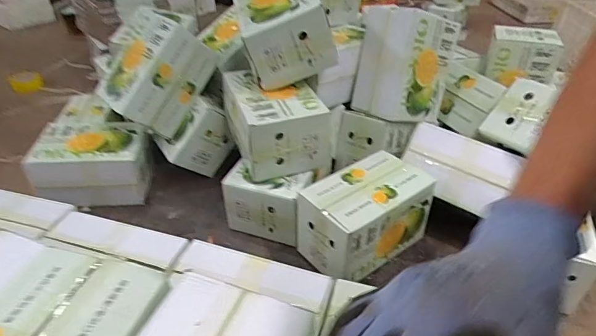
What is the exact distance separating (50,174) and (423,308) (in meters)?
1.058

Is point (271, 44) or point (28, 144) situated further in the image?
point (28, 144)

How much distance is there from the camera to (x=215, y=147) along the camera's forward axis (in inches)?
45.39

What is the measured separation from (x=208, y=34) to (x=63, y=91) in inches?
45.90

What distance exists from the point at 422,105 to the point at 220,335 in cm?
84.8

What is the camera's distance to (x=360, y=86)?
3.515ft

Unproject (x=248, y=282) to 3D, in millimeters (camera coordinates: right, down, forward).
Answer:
(-78, 183, 644)

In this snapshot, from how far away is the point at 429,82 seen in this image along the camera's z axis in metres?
1.040

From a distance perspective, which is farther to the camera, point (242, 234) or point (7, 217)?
point (242, 234)

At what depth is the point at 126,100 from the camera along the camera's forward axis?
97.5cm

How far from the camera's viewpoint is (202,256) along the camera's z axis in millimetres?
694

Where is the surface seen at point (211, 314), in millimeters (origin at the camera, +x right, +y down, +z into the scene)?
(-85, 144, 398)

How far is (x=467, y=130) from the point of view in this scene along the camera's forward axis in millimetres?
1037

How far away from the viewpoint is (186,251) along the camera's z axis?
702 mm

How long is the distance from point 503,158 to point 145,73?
0.856m

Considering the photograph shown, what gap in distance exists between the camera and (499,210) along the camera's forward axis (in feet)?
0.916

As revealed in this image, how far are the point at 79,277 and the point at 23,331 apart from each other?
0.223 ft

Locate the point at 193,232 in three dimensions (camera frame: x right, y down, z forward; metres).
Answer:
(-0.262, 0.161, 1.011)

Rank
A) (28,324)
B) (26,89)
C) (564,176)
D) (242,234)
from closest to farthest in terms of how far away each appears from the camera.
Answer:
(564,176)
(28,324)
(242,234)
(26,89)

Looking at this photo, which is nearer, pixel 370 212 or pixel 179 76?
pixel 370 212

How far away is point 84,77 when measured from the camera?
219.7 centimetres

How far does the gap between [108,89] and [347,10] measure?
72.0cm

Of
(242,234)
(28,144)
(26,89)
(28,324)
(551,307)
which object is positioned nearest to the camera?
(551,307)
